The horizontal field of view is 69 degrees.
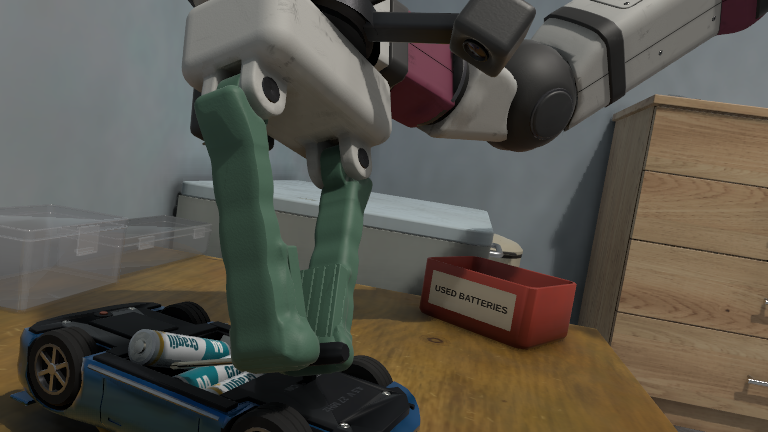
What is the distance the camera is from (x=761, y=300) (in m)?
1.335

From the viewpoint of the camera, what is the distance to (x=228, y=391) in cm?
20.8

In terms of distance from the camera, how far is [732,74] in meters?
1.686

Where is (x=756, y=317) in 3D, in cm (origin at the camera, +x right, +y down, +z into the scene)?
(88.9, 24.2, 134.0)

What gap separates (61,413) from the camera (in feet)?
0.750

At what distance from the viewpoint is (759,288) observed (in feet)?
4.378

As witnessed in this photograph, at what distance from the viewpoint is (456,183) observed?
1.842 m

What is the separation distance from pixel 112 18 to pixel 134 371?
0.452 metres

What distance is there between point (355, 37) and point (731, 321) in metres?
1.441

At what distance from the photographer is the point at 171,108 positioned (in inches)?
26.56

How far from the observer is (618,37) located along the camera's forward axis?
1.364ft

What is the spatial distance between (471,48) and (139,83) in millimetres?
493

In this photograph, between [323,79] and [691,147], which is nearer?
[323,79]

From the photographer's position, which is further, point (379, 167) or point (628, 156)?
point (379, 167)

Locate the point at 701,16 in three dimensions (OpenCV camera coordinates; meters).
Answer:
(0.253, -0.159, 0.447)

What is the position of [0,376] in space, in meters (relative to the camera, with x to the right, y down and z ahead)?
(-0.198, 0.083, 0.290)

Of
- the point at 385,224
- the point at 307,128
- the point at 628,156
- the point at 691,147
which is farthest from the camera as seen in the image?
the point at 628,156

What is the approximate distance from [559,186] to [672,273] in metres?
0.505

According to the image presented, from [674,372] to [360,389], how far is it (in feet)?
4.576

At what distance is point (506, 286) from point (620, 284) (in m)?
1.049

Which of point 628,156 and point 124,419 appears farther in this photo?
point 628,156

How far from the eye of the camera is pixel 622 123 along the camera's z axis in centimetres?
165.5

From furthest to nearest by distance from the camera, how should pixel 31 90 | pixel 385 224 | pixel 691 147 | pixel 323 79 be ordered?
1. pixel 691 147
2. pixel 385 224
3. pixel 31 90
4. pixel 323 79
